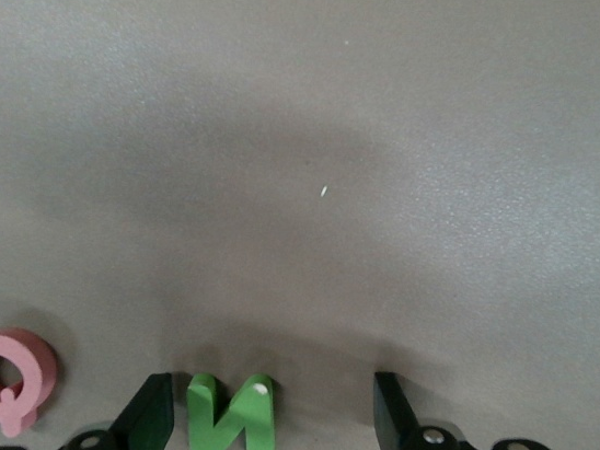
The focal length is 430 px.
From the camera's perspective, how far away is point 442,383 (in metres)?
0.145

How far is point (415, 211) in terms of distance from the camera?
140mm

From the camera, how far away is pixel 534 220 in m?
0.138

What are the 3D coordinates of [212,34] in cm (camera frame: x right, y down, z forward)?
(-2.9, -6.2, 13.9)

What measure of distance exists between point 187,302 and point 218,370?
0.088 ft

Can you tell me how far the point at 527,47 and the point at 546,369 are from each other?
0.106 m

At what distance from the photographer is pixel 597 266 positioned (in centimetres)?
13.8

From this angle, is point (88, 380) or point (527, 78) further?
point (88, 380)

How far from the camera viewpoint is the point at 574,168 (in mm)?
135

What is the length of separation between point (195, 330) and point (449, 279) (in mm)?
89

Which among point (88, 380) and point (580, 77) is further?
point (88, 380)

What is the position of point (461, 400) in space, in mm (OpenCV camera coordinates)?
(56, 61, 145)

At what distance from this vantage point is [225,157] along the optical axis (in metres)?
0.143

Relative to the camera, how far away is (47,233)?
0.150 meters

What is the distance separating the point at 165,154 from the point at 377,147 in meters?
0.071

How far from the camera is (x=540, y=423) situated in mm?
144

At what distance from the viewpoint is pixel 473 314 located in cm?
14.2

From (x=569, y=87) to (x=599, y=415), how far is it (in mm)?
110

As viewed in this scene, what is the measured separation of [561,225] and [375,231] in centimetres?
6.0

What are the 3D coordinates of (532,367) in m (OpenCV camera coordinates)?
(0.079, 0.048, 0.142)
